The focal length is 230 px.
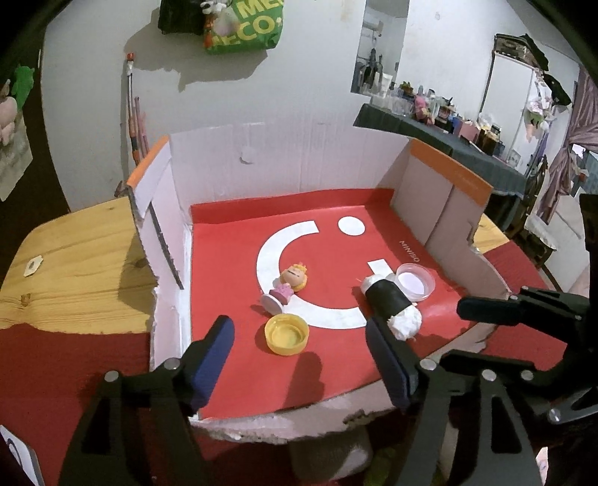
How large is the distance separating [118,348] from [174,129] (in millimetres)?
1136

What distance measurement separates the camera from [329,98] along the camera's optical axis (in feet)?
3.33

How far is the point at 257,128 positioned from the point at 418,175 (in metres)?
0.20

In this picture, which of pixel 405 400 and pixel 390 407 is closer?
pixel 405 400

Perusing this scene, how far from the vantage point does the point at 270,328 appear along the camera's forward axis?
154 mm

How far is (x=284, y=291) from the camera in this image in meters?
0.17

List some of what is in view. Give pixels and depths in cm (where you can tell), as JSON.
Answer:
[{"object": "toy figurine", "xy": [287, 286], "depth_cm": 18.0}, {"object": "yellow cap", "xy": [286, 333], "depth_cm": 15.5}, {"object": "cardboard box", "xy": [209, 168], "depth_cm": 20.1}, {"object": "clear plastic lid", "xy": [415, 280]}, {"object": "wooden desk", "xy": [74, 254]}]

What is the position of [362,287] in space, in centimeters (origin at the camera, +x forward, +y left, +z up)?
(19.3, -5.4, -2.5)

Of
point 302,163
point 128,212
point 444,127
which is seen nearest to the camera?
point 302,163

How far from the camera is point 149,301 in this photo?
6.85 inches

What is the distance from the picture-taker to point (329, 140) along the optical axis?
221mm

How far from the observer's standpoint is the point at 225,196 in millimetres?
229

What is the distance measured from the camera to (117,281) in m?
0.18

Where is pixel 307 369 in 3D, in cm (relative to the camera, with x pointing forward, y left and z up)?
(14.4, -0.5, -7.6)

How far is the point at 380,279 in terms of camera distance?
0.19 m

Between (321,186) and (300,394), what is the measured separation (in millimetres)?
215

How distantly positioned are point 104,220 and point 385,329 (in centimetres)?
37.0
